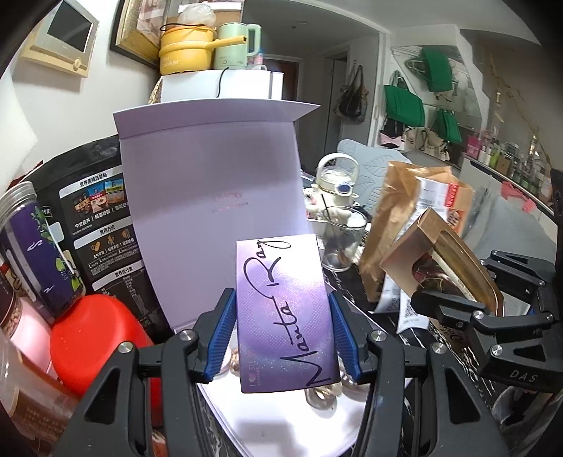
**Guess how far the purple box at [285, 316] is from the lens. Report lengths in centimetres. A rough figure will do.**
10 centimetres

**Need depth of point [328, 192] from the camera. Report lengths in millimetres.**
443 millimetres

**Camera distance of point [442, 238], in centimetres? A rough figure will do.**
10 centimetres

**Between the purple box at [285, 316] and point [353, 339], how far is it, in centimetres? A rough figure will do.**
4 centimetres

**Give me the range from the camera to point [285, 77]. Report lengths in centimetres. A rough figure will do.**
292 centimetres

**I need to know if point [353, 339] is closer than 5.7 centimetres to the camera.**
nope

